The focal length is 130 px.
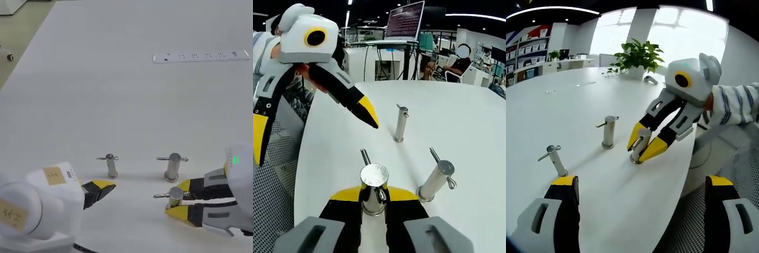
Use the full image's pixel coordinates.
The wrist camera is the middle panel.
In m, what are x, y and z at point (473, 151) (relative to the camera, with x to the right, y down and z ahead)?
(0.193, 0.049, 0.211)

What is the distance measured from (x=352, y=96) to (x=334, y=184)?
0.12 m

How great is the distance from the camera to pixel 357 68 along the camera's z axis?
6.149ft

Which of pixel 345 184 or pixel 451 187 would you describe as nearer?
pixel 451 187

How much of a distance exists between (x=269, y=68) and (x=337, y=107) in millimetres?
215

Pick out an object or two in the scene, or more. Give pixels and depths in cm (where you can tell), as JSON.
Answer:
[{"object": "cotter pin", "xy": [364, 156]}, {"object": "upright metal pin", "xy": [374, 178], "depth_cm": 8.4}]

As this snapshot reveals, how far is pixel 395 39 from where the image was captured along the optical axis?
618mm

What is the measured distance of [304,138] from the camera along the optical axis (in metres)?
0.22

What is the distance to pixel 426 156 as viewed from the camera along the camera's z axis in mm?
200

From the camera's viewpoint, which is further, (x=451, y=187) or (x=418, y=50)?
(x=418, y=50)

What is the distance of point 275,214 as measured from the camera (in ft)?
0.34

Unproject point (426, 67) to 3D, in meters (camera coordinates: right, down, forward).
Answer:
(0.839, -1.033, 2.028)

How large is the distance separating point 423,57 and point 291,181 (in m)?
2.65

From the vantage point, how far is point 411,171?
0.582 ft

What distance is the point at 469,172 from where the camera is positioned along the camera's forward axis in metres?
0.17

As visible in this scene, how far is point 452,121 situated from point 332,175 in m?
0.29

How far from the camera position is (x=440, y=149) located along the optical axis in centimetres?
21.6
